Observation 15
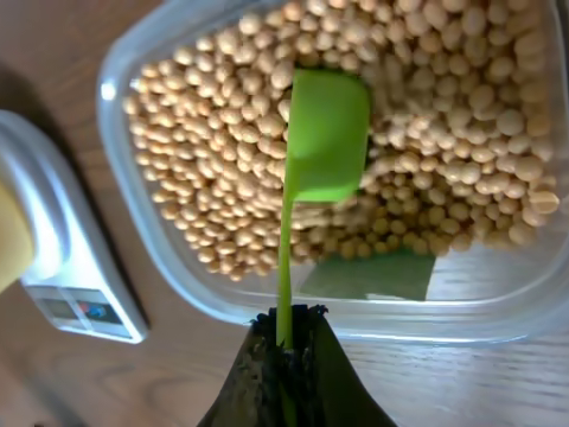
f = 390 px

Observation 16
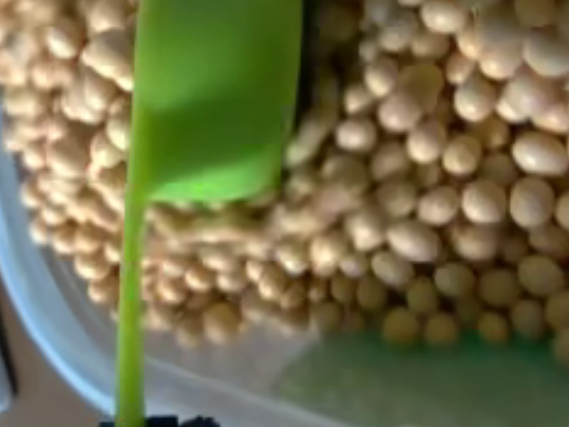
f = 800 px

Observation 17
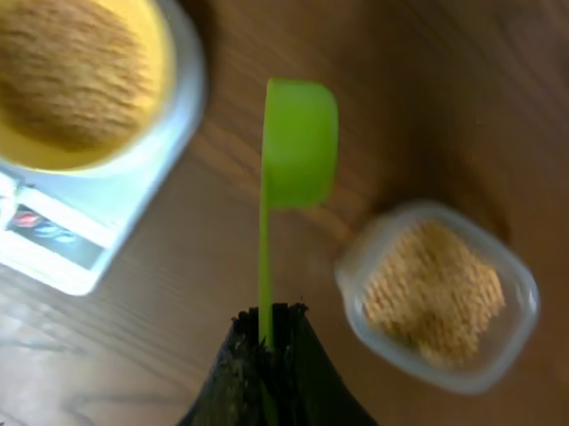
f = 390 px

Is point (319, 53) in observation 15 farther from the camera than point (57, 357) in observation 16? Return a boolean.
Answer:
False
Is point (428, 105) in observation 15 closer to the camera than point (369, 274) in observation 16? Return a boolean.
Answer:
True
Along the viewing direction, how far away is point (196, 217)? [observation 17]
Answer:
30.9 cm
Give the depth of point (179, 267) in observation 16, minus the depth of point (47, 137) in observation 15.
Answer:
-14.7 cm
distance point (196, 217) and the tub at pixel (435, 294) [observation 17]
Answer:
20.7 cm
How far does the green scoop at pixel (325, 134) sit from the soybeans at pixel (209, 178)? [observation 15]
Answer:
5.8 cm
